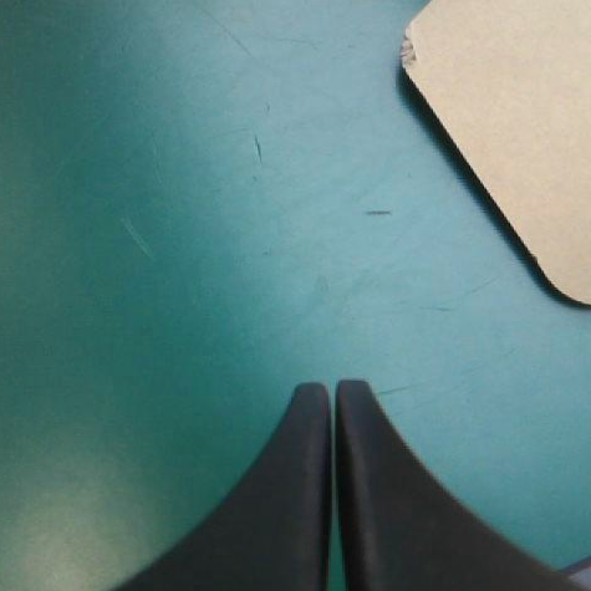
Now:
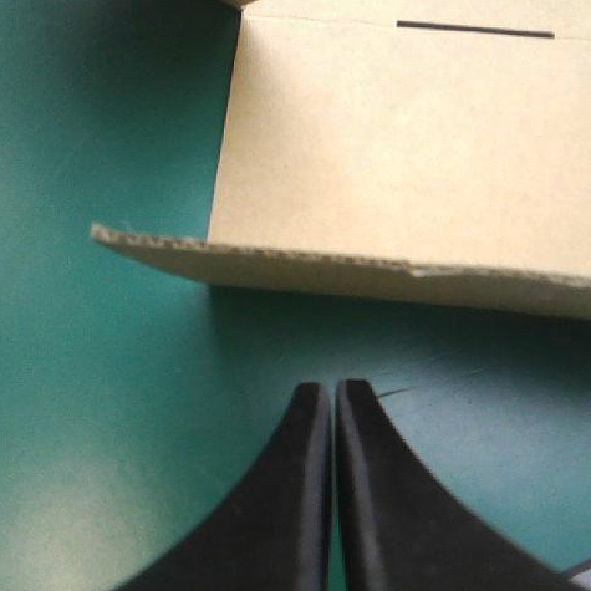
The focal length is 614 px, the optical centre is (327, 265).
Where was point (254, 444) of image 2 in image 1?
[253, 443]
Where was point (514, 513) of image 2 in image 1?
[513, 510]
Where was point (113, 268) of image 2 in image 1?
[112, 267]
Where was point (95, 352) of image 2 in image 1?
[94, 351]
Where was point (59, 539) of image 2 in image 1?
[59, 537]
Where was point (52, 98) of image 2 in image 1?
[51, 98]
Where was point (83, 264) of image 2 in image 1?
[83, 263]
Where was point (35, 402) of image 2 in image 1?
[35, 401]
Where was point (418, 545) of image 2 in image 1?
on the gripper
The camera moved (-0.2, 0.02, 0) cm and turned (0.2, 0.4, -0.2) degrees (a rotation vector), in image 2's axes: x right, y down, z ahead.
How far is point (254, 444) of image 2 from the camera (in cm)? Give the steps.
Match in image 1: (253, 443)
Lens distortion: small
Without the rotation = (253, 443) rotated by (-0.2, -0.4, 0.2) degrees = (248, 445)
Shift in x = 248 - 254 = -6 px, too small to triangulate
Depth ≈ 19.9 cm
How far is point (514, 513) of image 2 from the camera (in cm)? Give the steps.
Match in image 1: (513, 510)
Lens distortion: small
Without the rotation = (513, 510) rotated by (-0.2, -0.4, 0.2) degrees = (508, 513)
Shift in x = 508 - 514 = -6 px, too small to triangulate
Depth ≈ 19.2 cm
